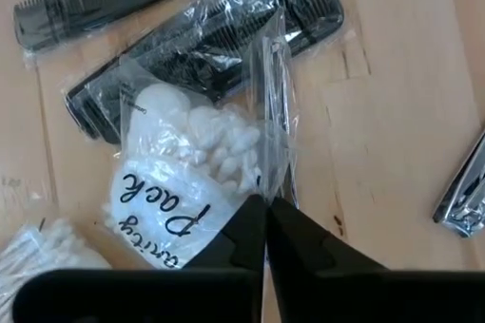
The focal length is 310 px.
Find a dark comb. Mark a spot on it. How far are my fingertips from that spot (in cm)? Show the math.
Where the fingertips would meet: pixel (266, 206), depth ≈ 10.9 cm
Dark comb: pixel (199, 66), depth ≈ 15.3 cm
Ahead = object depth − fingertip depth = 15.3 − 10.9 = 4.4 cm
Right of the fingertips ≈ -2.9 cm
Down from the fingertips ≈ -6.1 cm
Straight-line distance = √(ahead² + right² + down²) = √(4.4² + (-2.9)² + (-6.1)²) = 8.1 cm
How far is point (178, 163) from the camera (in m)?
0.12
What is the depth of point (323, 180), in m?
0.15
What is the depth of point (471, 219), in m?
0.14
